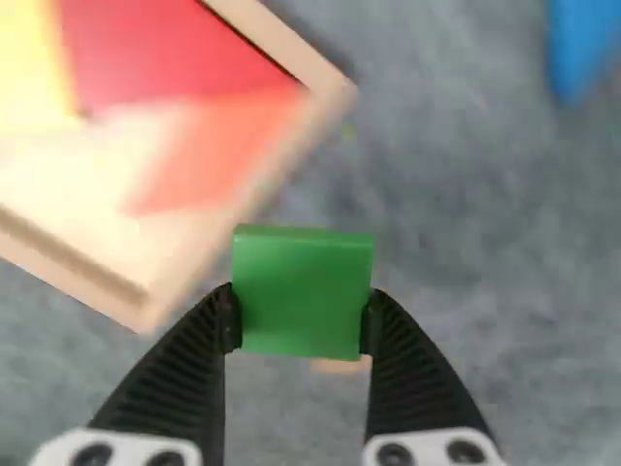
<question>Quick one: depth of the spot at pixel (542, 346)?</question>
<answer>About 0.189 meters.</answer>
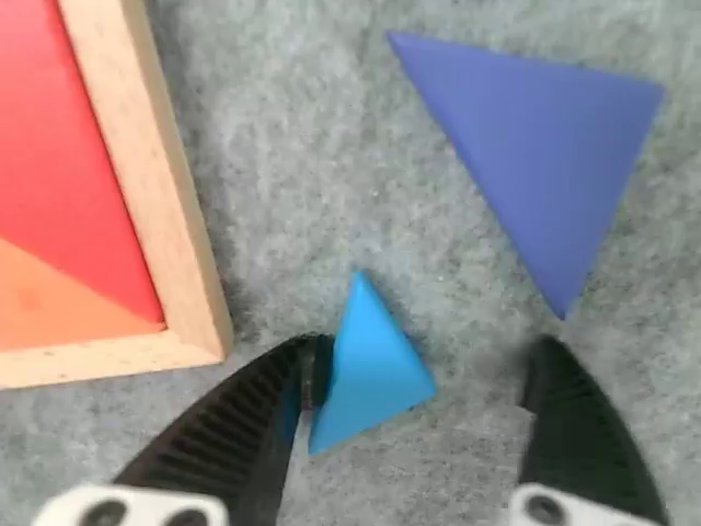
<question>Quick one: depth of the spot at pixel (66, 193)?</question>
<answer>About 0.084 meters.</answer>
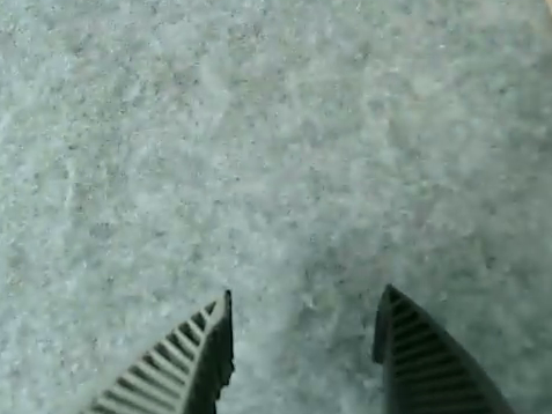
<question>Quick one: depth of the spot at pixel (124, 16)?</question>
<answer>About 0.217 meters.</answer>
